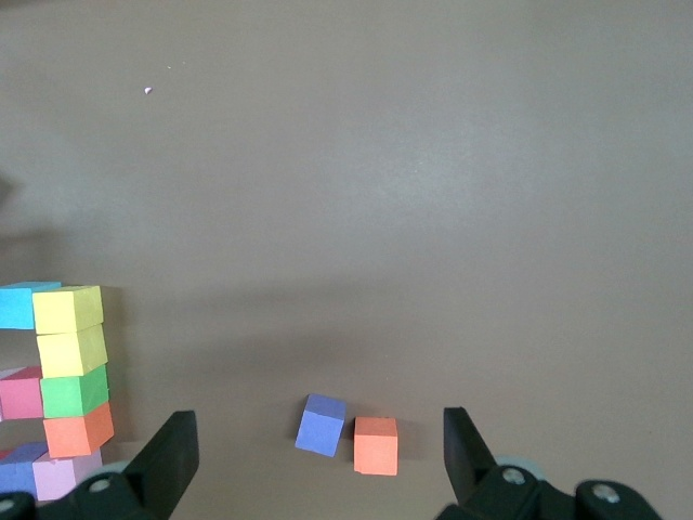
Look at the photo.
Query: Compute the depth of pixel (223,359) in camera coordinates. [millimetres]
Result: 649 mm
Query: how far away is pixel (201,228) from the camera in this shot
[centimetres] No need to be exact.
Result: 63 cm
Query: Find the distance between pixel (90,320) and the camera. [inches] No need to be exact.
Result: 24 in
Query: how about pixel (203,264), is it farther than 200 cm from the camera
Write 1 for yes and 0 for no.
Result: 0
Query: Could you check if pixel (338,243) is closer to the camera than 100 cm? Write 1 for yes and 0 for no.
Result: 1
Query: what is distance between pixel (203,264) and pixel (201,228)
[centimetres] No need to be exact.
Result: 6 cm
